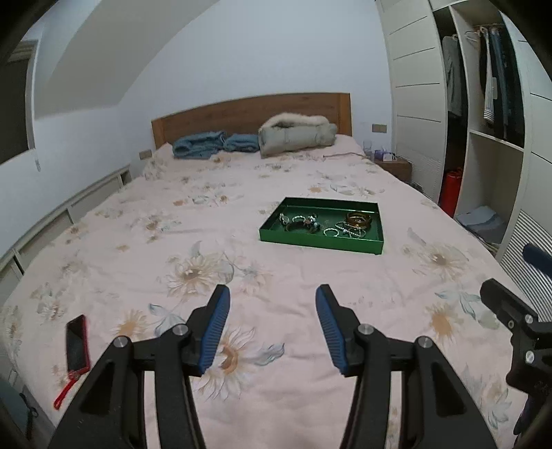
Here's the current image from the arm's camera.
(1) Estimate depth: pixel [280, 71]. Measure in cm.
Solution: 146 cm
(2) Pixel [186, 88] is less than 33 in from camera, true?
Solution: nope
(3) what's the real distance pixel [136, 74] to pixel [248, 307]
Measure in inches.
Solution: 95 in
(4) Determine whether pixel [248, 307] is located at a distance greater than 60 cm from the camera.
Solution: nope
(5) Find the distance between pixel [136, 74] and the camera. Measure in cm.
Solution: 135 cm
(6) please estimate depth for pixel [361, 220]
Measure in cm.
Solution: 56 cm
